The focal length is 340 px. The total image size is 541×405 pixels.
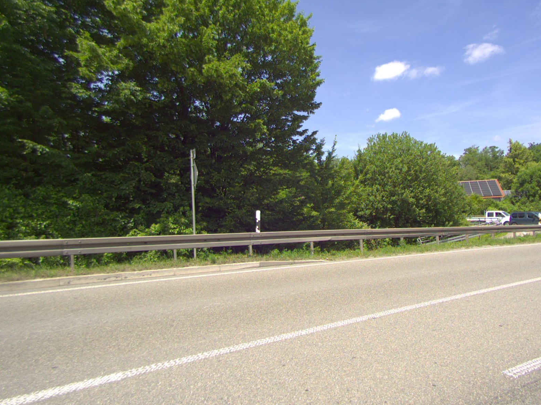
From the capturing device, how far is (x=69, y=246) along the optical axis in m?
6.90

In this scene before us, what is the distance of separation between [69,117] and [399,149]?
21383 millimetres

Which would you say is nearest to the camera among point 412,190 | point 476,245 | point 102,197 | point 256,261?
point 256,261

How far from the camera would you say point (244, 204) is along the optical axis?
11963mm

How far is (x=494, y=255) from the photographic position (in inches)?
390

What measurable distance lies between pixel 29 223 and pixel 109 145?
3.12 meters

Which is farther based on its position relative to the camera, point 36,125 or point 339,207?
point 339,207

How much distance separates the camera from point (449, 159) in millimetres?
22966

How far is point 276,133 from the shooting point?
38.4 feet

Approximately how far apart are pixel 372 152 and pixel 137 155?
19122mm

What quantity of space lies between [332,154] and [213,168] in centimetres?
565

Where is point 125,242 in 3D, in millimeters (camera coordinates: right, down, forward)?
(-3081, 826, 7425)

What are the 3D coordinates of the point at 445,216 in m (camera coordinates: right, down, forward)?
(13.00, 0.98, 24.30)

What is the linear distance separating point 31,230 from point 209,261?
4.89 meters

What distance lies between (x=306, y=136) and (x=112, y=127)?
7.24m

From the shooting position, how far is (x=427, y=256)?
954 cm

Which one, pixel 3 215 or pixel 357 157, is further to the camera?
pixel 357 157

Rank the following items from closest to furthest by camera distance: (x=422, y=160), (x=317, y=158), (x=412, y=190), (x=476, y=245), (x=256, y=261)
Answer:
(x=256, y=261) < (x=476, y=245) < (x=317, y=158) < (x=412, y=190) < (x=422, y=160)

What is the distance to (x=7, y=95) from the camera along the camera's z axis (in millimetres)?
8116

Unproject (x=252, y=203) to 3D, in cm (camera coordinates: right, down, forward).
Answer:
(-69, 3, 1332)

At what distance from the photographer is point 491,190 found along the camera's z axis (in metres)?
65.7

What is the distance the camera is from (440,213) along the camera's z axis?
76.7 feet

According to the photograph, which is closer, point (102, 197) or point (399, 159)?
point (102, 197)
